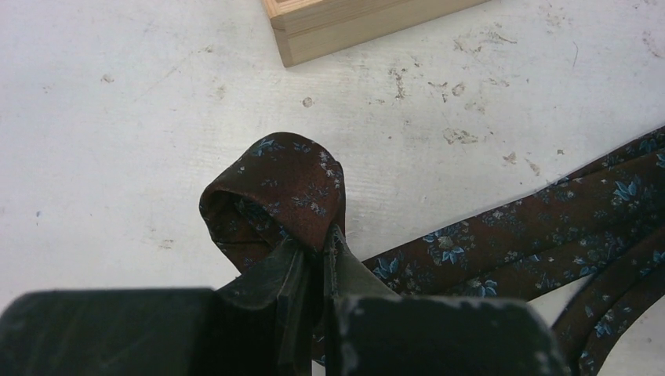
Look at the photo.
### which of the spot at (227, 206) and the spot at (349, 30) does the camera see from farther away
spot at (349, 30)

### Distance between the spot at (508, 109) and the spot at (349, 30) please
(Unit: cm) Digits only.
11.5

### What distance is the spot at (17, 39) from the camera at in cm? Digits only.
23.2

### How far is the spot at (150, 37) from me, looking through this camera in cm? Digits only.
23.1

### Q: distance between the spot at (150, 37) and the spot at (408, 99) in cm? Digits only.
18.1

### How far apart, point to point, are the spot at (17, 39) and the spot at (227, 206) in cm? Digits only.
22.5

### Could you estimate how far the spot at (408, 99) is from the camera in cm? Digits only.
22.3

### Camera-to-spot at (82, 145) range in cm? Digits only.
22.1

